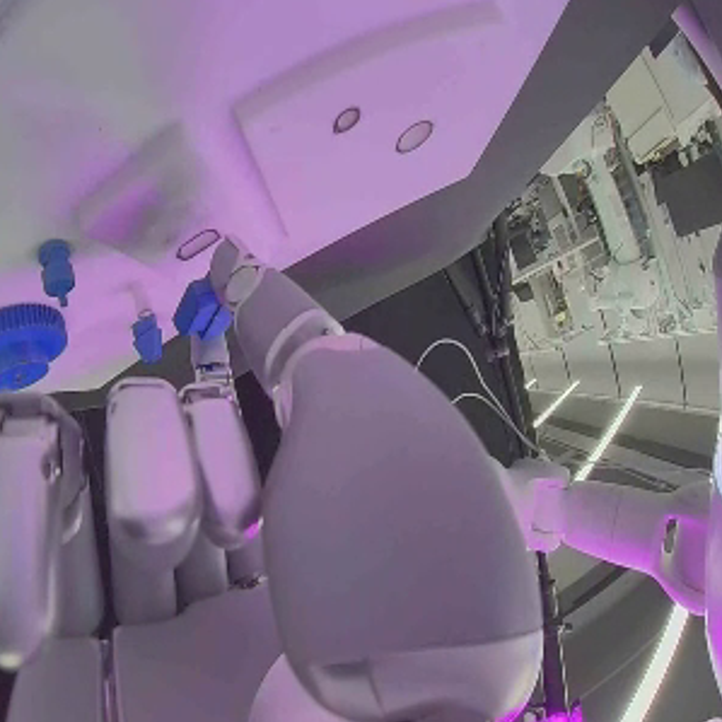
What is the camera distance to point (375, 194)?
21.4 centimetres

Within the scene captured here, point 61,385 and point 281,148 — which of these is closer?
point 281,148

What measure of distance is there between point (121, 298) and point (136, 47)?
13.4 cm

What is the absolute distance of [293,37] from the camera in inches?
3.46

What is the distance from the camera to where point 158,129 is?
0.086m

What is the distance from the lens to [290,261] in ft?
0.824

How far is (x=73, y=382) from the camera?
0.210 metres

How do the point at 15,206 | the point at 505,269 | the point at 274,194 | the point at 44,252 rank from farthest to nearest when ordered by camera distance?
the point at 505,269, the point at 274,194, the point at 44,252, the point at 15,206

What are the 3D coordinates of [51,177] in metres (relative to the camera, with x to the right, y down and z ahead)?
(-0.097, -0.053, 0.068)

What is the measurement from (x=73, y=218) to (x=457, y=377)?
0.718 metres

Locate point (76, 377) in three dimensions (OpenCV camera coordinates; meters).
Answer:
(-0.236, 0.007, 0.202)

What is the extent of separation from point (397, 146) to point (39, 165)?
0.537 feet

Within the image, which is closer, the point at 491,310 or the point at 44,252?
the point at 44,252

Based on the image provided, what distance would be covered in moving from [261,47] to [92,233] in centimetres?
8.3

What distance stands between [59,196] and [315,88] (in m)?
0.098

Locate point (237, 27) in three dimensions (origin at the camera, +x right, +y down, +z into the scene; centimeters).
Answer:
(-3.1, -8.1, 7.4)

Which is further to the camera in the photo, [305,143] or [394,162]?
[394,162]

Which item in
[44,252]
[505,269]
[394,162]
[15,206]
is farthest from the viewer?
[505,269]

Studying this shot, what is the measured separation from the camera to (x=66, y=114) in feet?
0.189

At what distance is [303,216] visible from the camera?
7.38 inches

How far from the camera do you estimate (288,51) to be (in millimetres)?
92

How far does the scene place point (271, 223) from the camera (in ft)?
0.587
